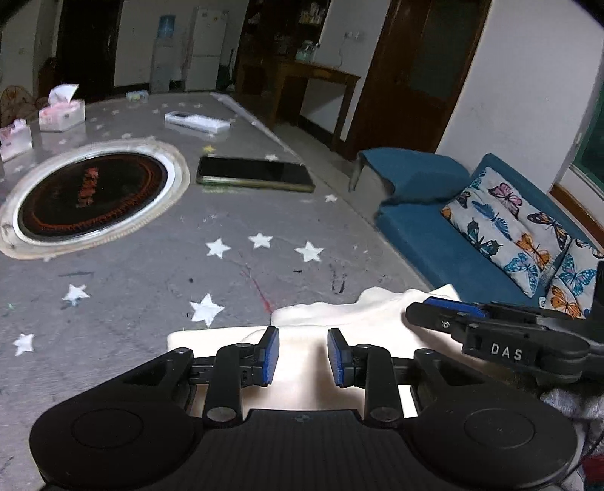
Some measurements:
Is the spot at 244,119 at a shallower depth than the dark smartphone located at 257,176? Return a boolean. False
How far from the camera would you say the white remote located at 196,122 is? About 48 centimetres.
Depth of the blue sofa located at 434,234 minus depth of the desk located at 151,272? About 82 centimetres.
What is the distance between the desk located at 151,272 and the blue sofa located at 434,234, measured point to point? About 106 centimetres.
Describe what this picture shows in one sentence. A black gripper is over a pale cloth at the edge of a grey table with white stars, a round dark inset panel, a dark phone and tissue packs, with a second gripper at the right and a blue sofa with butterfly-print cushions behind.
